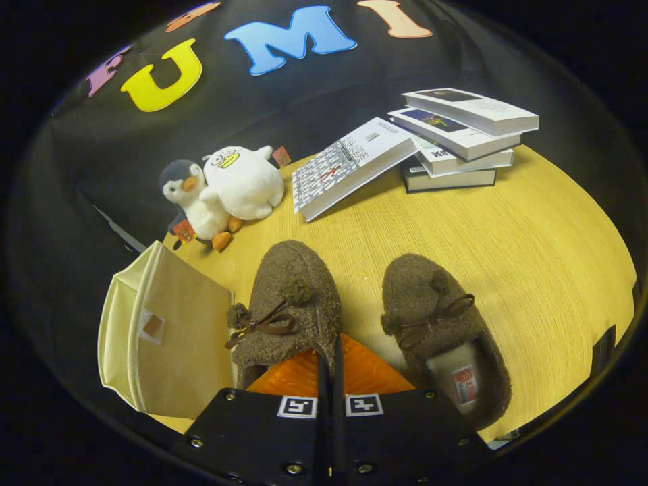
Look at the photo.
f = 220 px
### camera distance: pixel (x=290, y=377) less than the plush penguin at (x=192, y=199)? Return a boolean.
true

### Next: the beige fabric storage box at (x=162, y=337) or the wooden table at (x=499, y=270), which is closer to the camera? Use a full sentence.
Between the beige fabric storage box at (x=162, y=337) and the wooden table at (x=499, y=270), the one more in the foreground is the beige fabric storage box.

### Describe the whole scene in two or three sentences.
A light wooden table holds a pair of fuzzy brown slippers, two plush birds, a cream-colored open box and several books. Behind the table is a dark backdrop with large colorful letters on it. The orange and black gripper is visible at the bottom of the view.

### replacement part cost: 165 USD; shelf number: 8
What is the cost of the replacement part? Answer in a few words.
165 USD

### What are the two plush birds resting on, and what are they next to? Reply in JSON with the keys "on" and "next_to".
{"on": "wooden table", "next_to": "leaning book"}

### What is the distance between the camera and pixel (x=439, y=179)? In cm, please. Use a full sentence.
Pixel (x=439, y=179) appears at a camera distance of 30.8 cm.

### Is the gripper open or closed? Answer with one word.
Closed

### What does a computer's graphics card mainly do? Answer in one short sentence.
It produces the images shown on the screen.

